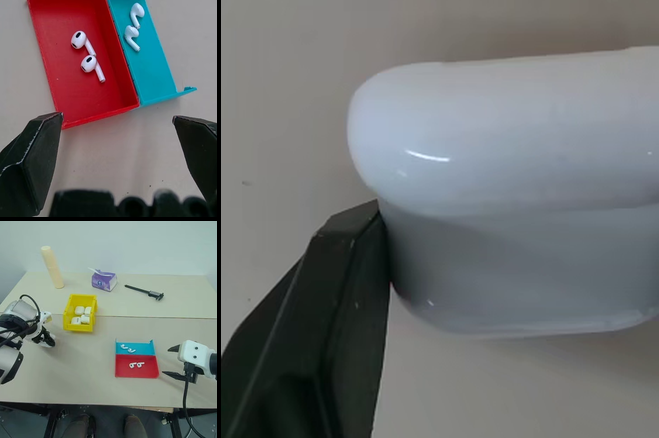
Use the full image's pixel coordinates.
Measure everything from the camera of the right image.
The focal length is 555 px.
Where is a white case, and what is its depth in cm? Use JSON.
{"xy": [537, 191], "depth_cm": 7.5}
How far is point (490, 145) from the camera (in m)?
0.073
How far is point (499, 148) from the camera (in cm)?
7.3
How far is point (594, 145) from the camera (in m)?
0.072
